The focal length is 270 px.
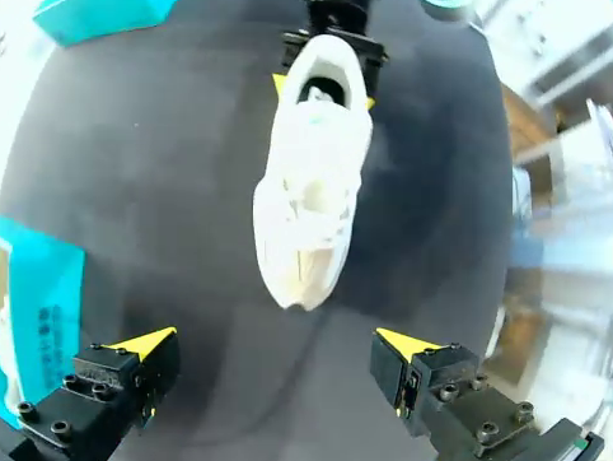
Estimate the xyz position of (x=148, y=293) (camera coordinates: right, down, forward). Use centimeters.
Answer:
(-20.5, 8.3, 30.1)

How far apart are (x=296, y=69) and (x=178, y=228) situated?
0.23 m

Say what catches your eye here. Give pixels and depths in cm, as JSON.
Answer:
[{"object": "shoe", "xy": [317, 175], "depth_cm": 23.2}]

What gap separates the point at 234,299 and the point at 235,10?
0.46 m

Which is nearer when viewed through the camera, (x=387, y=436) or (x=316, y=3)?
(x=316, y=3)

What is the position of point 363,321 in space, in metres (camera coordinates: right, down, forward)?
(0.074, 0.114, 0.324)

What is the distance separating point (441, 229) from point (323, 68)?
0.26 m

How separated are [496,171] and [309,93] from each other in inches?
12.72

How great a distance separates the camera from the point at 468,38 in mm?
374

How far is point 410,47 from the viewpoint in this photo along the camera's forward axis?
356 millimetres

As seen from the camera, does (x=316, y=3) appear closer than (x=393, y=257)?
Yes

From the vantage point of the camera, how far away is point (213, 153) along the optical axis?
1.049 feet

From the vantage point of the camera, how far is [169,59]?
32.1cm

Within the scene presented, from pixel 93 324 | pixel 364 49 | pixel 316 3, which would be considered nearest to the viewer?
pixel 316 3

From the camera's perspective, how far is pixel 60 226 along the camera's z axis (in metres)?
0.29

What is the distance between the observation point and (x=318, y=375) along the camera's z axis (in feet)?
1.03

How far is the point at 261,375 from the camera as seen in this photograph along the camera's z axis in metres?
0.31

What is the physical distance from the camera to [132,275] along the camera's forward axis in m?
0.30
